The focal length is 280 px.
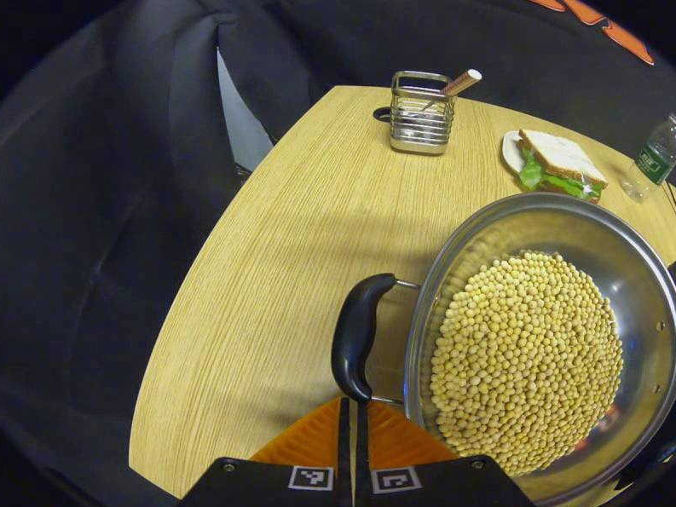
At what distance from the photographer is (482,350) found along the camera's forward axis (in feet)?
0.542

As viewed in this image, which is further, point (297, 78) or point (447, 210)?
point (297, 78)

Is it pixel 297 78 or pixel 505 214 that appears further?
pixel 297 78

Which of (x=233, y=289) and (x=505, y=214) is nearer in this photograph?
(x=505, y=214)

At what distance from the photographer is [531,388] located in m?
0.142

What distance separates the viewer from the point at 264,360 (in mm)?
193

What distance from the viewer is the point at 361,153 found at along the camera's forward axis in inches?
12.92

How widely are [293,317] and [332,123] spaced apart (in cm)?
34.0

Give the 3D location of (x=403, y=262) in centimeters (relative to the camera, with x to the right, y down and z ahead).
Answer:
(5.7, 0.9, 23.2)

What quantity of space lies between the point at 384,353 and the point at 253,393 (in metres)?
0.108

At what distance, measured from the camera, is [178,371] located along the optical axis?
18.9 cm

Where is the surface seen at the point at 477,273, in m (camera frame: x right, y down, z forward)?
(0.111, 0.016, 0.197)

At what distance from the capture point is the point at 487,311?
183 millimetres

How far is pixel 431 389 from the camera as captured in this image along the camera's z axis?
0.157 meters

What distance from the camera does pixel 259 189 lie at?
0.307 metres

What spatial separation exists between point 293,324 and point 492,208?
178mm

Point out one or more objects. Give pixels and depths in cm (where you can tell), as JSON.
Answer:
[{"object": "wooden table", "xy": [281, 283], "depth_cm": 23.3}, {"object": "steel pot", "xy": [644, 300]}]

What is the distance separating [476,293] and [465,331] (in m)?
0.036
